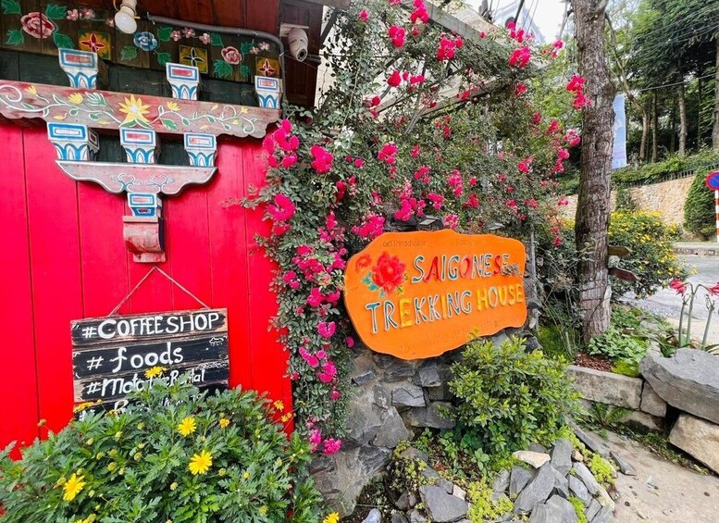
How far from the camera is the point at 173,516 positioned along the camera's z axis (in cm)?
116

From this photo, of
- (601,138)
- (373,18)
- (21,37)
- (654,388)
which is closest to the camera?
(21,37)

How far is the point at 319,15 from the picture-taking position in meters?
1.78

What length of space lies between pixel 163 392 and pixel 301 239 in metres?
1.01

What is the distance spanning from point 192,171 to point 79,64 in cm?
70

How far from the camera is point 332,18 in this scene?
1902mm

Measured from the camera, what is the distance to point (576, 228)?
3.67 meters

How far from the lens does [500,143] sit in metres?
3.51

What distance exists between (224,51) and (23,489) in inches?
88.3

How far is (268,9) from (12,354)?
2175mm

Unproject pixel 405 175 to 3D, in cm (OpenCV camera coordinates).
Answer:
(39, -72, 250)

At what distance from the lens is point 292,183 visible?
175cm

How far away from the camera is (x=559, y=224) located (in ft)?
13.4

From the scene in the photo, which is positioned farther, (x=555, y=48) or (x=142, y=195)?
(x=555, y=48)

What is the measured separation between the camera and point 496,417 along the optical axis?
223 centimetres

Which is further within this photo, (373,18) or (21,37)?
(373,18)

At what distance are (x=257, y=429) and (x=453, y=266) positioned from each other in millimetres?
1871

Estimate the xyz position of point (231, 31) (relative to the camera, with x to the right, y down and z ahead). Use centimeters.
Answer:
(-74, -133, 172)

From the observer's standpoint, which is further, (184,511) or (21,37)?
(21,37)

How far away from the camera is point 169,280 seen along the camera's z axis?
166 cm

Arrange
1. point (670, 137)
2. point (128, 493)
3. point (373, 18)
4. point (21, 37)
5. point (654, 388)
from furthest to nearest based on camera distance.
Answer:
point (670, 137)
point (654, 388)
point (373, 18)
point (21, 37)
point (128, 493)

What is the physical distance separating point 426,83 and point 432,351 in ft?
7.35

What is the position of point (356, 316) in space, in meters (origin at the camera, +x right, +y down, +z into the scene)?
(-0.02, 0.36, 2.00)
